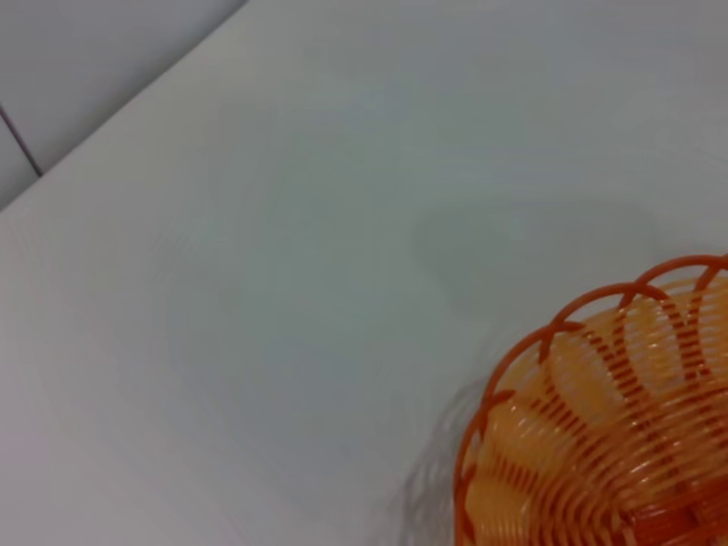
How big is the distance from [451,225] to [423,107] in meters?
0.08

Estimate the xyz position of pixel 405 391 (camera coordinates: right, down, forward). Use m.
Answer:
(0.019, 0.045, 0.267)

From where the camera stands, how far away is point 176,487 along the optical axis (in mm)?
251

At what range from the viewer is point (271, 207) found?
0.33 m

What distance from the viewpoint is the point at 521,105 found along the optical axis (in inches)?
13.95

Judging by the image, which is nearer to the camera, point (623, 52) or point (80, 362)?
point (80, 362)

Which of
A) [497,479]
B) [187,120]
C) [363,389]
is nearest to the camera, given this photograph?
[497,479]

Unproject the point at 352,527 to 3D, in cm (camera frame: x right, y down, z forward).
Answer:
(-0.1, 8.6, 24.0)

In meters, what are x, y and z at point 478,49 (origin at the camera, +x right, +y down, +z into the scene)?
(0.067, -0.124, 0.381)

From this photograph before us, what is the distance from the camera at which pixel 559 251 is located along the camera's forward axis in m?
0.30

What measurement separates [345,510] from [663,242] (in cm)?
17.6

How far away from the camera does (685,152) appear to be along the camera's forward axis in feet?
1.08

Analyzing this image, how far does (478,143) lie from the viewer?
34.0cm

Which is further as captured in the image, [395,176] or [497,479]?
[395,176]

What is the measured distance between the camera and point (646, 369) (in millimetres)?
244

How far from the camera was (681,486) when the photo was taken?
0.23 metres

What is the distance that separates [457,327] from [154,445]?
0.13 meters

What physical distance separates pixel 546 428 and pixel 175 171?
212 mm

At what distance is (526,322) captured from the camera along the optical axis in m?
0.28

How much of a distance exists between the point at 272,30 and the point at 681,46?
22.4cm

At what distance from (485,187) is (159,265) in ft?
0.50

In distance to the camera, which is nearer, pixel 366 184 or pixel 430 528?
pixel 430 528

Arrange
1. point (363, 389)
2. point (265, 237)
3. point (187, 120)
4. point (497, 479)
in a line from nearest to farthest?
point (497, 479)
point (363, 389)
point (265, 237)
point (187, 120)
